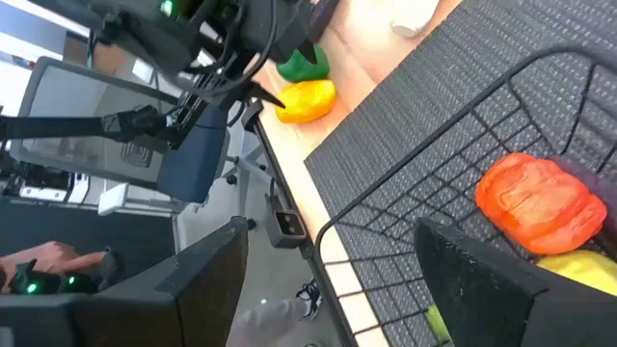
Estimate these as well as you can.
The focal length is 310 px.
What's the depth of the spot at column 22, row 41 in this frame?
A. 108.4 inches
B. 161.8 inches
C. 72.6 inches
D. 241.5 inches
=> B. 161.8 inches
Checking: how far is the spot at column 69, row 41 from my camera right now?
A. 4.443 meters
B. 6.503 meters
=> A. 4.443 meters
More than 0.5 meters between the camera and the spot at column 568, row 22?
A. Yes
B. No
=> B. No
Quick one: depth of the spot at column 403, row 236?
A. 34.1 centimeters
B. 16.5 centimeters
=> A. 34.1 centimeters
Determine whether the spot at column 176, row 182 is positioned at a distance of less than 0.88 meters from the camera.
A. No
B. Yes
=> A. No
